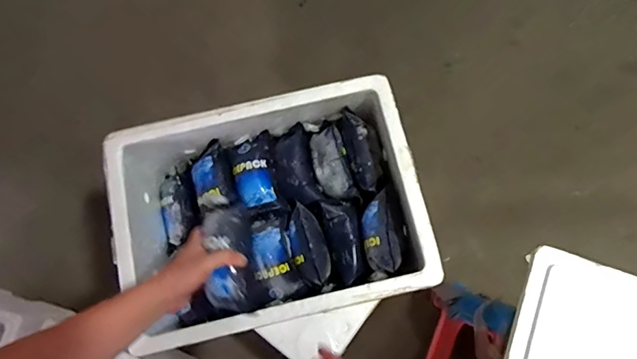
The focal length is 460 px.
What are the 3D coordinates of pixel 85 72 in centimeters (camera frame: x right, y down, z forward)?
(-92.9, -42.6, 182.9)

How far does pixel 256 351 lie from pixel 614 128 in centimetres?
127.5

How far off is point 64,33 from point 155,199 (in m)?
1.18

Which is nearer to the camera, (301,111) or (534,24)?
(301,111)

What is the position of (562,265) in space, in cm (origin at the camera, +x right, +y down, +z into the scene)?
(41.2, 14.5, 77.2)

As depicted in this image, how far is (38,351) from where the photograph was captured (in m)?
0.46

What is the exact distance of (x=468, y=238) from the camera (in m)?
1.37

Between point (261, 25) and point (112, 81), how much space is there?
67.0 cm

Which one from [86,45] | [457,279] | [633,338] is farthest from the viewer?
[86,45]

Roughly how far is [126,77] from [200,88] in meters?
0.32

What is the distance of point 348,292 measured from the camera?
2.326ft

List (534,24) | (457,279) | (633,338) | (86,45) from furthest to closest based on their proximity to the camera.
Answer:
1. (86,45)
2. (534,24)
3. (457,279)
4. (633,338)

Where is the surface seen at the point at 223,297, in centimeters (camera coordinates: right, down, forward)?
(-12.5, 15.5, 60.2)

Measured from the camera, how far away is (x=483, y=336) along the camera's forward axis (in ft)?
3.08

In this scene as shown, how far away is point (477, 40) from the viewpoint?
1548 millimetres

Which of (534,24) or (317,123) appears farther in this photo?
(534,24)

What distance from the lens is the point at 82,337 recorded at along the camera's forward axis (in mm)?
493

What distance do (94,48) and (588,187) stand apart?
183.1 cm

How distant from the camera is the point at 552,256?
0.78 metres

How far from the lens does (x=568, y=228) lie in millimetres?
1372

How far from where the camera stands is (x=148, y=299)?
55.0 centimetres

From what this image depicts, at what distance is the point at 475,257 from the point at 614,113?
0.64 metres

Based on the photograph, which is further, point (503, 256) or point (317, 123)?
point (503, 256)
